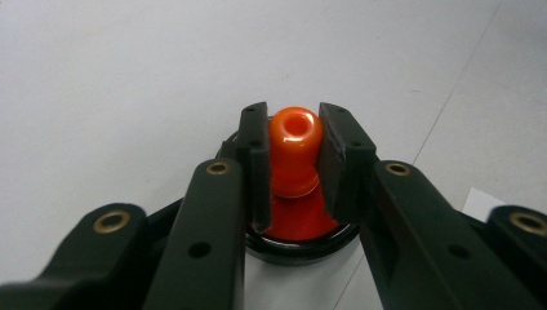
**Question:** Give the depth of the orange knob at pixel (x=294, y=138) relative to the camera. (Unit: cm)
**Answer:** around 9.2 centimeters

**Question:** Give the depth of the black-rimmed red disc at pixel (x=303, y=226) relative to the camera. (Unit: cm)
**Answer:** around 10.6 centimeters

**Question:** Give the depth of the spot at pixel (x=93, y=63) relative to the camera. (Unit: cm)
**Answer:** around 16.9 centimeters

**Question:** Give the depth of the spot at pixel (x=506, y=128) relative to the camera. (Unit: cm)
**Answer:** around 15.6 centimeters

**Question:** Give the depth of the spot at pixel (x=299, y=39) relative to the camera. (Unit: cm)
**Answer:** around 19.3 centimeters

**Question:** Give the depth of the spot at pixel (x=285, y=175) relative to the camera. (Unit: cm)
**Answer:** around 9.8 centimeters

**Question:** I'd like to know the distance between the orange knob at pixel (x=294, y=138) and the spot at pixel (x=40, y=156). (Unit: cm)
**Answer:** around 12.3 centimeters

**Question:** How far off is the spot at pixel (x=337, y=71) from the spot at pixel (x=253, y=89), in cm?
**Answer:** around 5.5 centimeters

